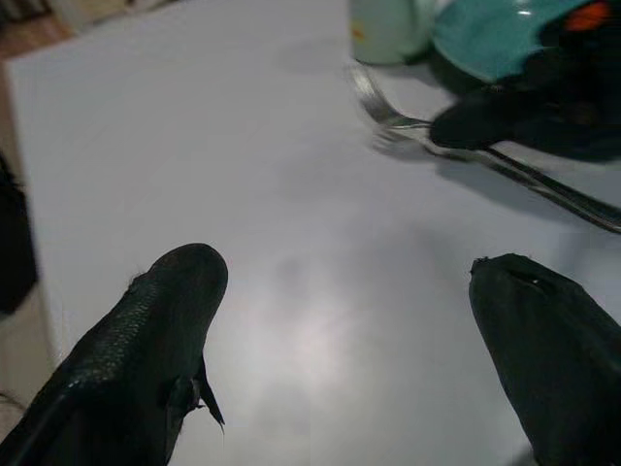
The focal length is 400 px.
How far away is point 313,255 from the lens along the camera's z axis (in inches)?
8.52

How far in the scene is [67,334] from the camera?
0.21 meters

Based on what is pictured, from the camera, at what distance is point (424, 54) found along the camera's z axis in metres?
0.34

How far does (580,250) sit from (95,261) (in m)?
0.27

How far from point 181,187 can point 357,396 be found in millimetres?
186

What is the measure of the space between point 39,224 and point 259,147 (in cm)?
16.3

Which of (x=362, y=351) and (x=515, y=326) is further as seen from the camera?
(x=362, y=351)

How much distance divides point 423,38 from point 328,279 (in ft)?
0.75

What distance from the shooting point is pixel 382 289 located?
195mm

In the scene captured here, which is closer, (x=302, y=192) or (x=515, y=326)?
(x=515, y=326)

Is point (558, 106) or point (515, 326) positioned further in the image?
point (558, 106)

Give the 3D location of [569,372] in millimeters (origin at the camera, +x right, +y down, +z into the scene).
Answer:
(43, 23, 66)

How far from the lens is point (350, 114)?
0.30 metres

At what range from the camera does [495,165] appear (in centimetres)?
23.6

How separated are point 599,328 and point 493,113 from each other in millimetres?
167

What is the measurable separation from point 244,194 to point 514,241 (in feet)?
0.53

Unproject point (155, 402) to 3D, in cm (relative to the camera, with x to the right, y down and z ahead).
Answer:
(-2.6, 2.7, 6.4)

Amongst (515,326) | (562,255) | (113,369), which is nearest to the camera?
(113,369)

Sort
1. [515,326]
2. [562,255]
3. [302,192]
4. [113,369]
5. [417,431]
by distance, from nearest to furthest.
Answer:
[113,369] < [515,326] < [417,431] < [562,255] < [302,192]

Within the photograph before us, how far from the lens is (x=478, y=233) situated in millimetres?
206

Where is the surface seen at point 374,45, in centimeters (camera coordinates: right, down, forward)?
(5.0, -15.7, 32.7)

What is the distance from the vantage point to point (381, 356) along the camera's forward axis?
17.3 cm

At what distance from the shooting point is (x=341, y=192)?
0.24 m
